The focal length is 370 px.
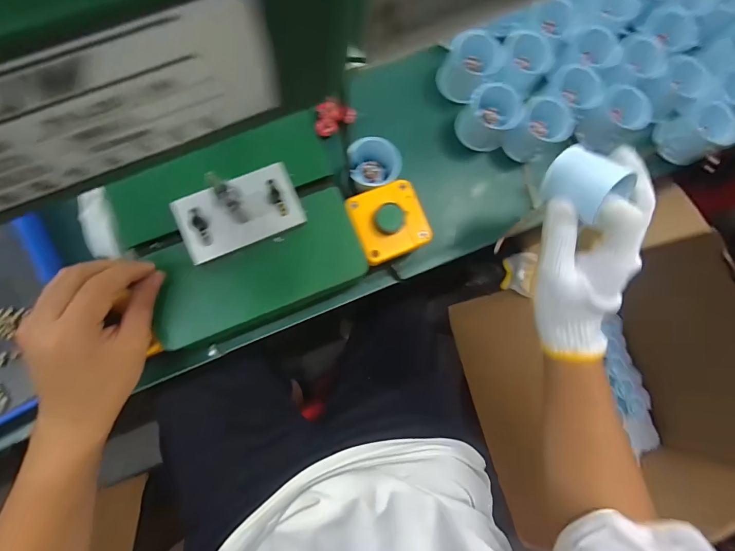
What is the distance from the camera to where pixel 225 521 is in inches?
18.25

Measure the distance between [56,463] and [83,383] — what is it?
0.074 metres

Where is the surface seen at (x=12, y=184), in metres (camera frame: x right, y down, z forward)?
(-0.072, -0.018, 0.075)

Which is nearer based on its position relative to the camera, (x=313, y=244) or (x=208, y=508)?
(x=313, y=244)

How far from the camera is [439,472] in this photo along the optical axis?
1.551ft

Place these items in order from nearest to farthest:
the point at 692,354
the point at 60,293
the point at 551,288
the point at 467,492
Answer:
the point at 60,293
the point at 551,288
the point at 467,492
the point at 692,354

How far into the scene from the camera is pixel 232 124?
8.9cm

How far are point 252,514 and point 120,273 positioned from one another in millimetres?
350

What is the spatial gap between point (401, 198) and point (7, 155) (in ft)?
1.003

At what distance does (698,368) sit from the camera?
937 mm

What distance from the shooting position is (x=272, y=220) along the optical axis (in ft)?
1.076

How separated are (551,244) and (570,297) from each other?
4.9 centimetres

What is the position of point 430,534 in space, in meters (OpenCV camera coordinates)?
(0.057, 0.233, 0.333)

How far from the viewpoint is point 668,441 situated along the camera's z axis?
3.526 ft

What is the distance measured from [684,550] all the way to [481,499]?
0.230 metres

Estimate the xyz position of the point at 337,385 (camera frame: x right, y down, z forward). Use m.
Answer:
(-0.049, 0.182, 0.610)

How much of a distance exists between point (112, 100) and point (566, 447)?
1.495ft

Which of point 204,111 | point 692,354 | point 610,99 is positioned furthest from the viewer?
point 692,354

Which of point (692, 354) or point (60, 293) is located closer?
point (60, 293)

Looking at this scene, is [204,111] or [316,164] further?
[316,164]

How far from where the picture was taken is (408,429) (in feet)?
1.878

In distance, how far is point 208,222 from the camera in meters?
0.320

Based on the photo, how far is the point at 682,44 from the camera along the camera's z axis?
0.431m
